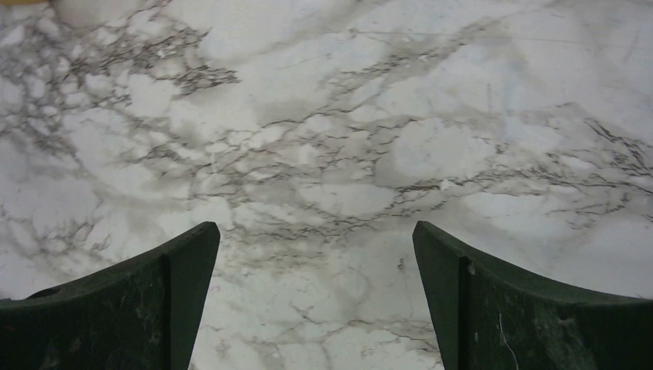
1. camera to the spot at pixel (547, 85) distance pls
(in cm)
21.4 cm
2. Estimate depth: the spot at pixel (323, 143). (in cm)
26.2 cm
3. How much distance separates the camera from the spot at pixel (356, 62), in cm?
25.4 cm
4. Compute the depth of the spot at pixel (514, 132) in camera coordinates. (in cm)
22.1 cm
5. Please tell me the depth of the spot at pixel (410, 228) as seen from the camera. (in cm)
24.2 cm
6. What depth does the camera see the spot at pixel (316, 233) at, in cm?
26.5 cm
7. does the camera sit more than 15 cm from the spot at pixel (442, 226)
Yes
